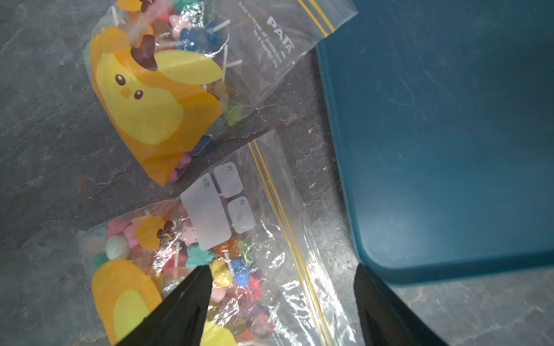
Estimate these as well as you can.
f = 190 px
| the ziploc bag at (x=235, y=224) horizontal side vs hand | left |
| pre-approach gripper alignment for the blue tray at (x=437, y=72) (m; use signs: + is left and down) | (-0.135, -0.081) |
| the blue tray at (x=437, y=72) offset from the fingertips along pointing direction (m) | 0.120 |
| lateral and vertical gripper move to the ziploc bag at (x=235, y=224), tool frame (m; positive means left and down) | (0.041, 0.035) |
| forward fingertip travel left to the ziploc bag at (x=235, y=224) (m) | 0.074 |
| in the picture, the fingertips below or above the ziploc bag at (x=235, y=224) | below |
